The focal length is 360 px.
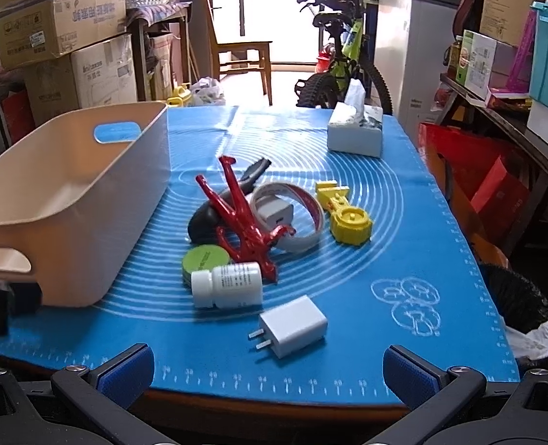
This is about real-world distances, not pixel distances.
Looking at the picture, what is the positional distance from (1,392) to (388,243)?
1.284 ft

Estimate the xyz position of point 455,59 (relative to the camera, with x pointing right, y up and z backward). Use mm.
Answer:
(707, 666, -1202)

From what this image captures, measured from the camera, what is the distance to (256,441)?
0.25 meters

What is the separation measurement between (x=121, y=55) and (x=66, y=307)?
1.25 meters

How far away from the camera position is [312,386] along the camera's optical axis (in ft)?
0.84

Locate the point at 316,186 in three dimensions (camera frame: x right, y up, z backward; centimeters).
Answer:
(5.5, 4.7, -47.4)

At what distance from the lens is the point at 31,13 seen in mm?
777

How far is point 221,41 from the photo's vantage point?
2053 mm

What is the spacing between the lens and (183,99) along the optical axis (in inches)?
74.21

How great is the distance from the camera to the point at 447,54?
1.32 m

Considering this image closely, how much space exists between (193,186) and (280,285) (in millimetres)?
231

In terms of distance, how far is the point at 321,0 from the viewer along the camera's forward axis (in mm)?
1342

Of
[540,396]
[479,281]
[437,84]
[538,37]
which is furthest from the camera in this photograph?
[437,84]

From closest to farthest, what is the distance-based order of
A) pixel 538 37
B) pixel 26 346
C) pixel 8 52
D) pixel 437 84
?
pixel 26 346 < pixel 538 37 < pixel 8 52 < pixel 437 84

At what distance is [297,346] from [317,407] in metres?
0.05

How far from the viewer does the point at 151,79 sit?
163.2cm

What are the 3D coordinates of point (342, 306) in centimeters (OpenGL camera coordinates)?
(6.4, -7.7, -32.3)

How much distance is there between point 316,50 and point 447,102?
2.22 meters

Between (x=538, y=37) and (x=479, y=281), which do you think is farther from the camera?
(x=538, y=37)

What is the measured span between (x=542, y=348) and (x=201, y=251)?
0.56m

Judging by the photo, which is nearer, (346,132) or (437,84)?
(346,132)

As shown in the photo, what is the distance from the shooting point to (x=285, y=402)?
0.24 meters

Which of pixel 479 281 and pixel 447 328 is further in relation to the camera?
pixel 479 281
